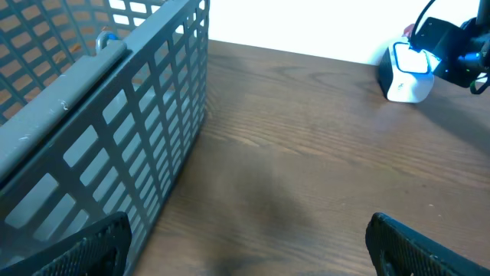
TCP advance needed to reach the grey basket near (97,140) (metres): 0.07
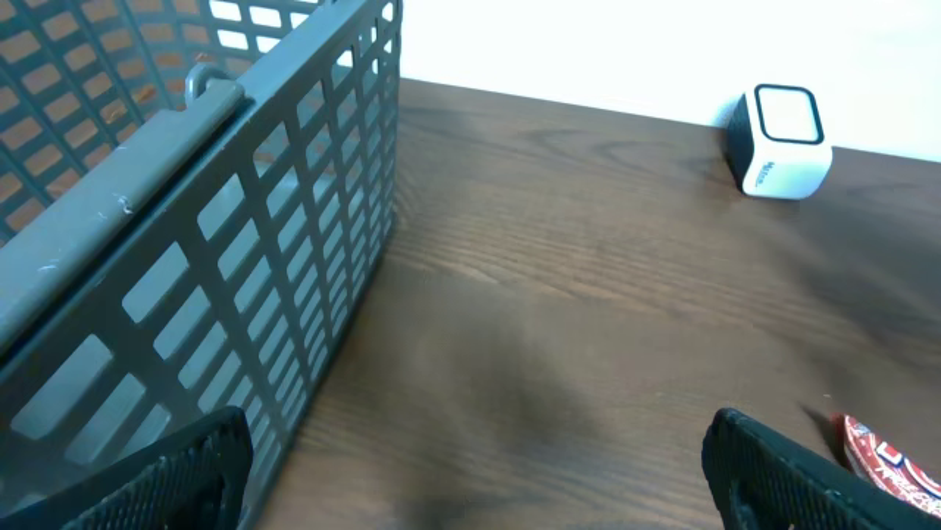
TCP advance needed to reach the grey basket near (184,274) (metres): 0.07
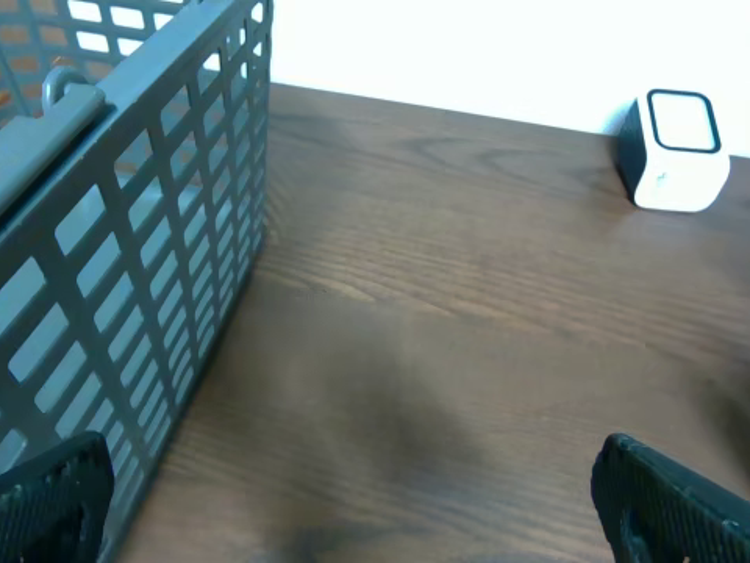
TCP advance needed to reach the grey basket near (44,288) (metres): 0.07
